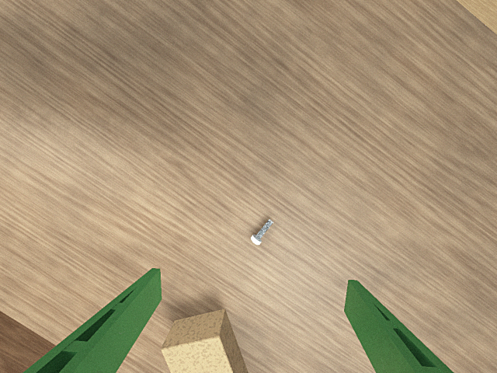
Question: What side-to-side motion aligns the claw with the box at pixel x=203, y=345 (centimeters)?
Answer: 5.0 centimetres left

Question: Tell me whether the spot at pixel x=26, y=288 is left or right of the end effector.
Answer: left

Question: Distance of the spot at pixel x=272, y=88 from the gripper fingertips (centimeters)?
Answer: 17.4 centimetres

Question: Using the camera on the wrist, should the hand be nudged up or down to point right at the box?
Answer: down

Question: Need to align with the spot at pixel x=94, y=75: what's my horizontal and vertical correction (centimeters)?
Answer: 16.0 centimetres left, 14.1 centimetres up

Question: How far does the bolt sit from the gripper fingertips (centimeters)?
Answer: 11.0 centimetres

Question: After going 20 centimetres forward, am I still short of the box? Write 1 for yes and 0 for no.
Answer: 0

